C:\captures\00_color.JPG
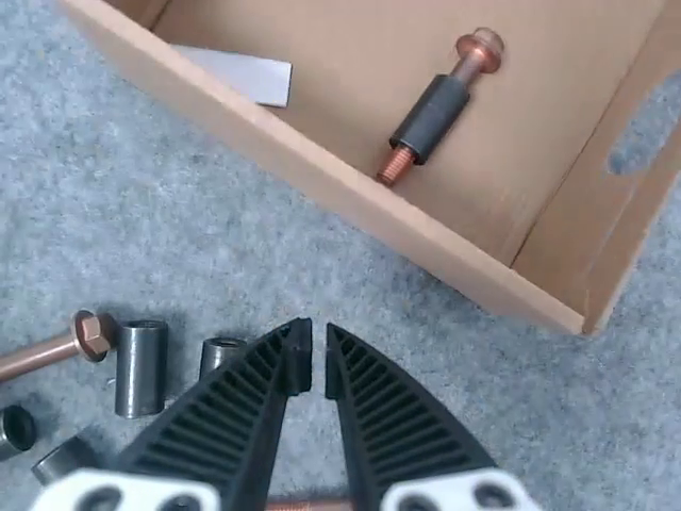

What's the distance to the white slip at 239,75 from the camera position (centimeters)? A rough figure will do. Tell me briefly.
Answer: Maybe 19 cm.
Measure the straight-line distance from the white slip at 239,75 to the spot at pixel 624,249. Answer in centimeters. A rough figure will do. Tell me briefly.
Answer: It's about 16 cm.
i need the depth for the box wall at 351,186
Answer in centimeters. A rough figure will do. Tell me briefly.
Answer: About 14 cm from the camera.
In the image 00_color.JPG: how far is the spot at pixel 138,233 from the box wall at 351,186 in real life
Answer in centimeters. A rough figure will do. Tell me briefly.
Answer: They're about 10 cm apart.
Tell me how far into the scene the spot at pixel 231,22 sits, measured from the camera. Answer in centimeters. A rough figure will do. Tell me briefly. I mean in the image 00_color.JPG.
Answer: About 20 cm.
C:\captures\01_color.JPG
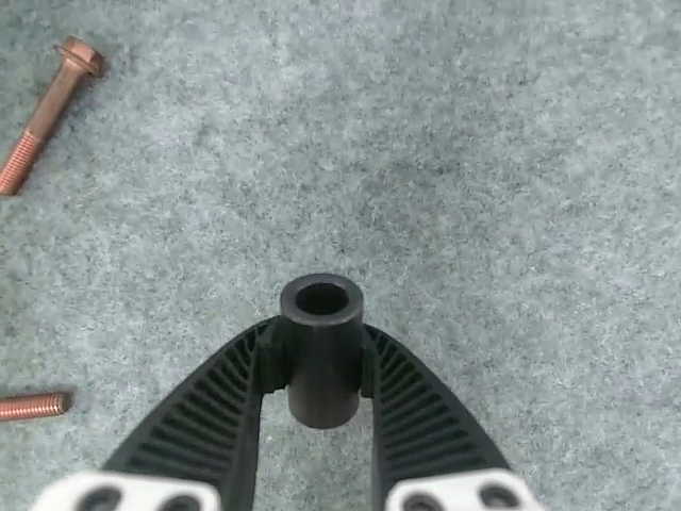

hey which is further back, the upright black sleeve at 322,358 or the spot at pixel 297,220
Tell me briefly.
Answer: The spot at pixel 297,220 is deeper.
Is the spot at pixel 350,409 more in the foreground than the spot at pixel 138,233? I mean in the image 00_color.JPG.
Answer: yes
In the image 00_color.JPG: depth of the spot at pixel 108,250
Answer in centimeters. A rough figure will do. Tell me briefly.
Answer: Somewhere near 19 cm.
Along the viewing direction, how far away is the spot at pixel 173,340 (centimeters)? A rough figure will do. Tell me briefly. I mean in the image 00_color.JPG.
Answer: 20 cm from the camera.
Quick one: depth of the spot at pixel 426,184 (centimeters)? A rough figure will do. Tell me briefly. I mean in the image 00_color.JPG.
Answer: Somewhere near 21 cm.
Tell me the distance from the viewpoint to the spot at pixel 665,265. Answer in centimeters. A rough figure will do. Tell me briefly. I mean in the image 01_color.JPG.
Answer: Its depth is about 22 cm.
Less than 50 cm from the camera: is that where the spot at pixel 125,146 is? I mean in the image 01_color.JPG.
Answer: yes
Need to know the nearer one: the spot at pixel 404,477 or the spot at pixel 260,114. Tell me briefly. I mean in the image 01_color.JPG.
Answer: The spot at pixel 404,477, by the look of it.
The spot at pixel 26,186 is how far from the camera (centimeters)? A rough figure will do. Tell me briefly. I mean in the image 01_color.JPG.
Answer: The camera is 22 cm from the spot at pixel 26,186.
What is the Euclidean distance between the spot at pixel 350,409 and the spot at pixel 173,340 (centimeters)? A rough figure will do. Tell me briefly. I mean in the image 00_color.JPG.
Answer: They're about 12 cm apart.
